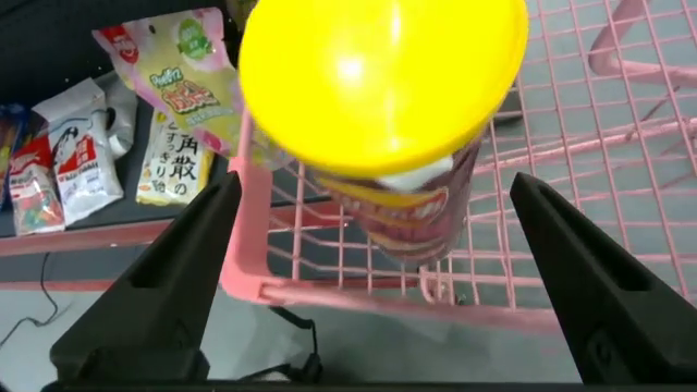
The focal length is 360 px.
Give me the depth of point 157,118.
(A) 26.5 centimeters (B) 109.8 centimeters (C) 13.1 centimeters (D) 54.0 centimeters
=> D
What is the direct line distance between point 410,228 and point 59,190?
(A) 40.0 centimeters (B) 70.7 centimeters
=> B
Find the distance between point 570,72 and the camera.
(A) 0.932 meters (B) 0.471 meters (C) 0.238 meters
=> A
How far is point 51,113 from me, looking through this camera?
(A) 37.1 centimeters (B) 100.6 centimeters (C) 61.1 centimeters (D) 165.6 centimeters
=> C
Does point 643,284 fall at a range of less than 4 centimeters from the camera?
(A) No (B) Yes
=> A
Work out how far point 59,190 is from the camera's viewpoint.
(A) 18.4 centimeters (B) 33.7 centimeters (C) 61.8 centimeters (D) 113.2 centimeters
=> C
